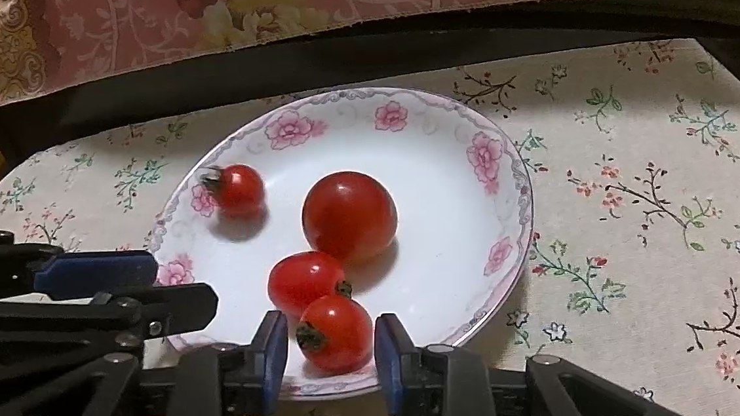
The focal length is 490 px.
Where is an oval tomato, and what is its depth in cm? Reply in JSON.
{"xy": [307, 281], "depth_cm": 20.0}
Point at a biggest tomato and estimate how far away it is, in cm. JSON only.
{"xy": [349, 219], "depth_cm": 20.8}
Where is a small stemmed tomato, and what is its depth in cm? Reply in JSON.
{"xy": [238, 189], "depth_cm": 25.1}
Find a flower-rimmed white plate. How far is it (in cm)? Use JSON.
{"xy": [512, 176], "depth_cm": 20.9}
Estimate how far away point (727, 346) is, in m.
0.150
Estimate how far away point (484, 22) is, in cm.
26.7
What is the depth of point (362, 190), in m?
0.209
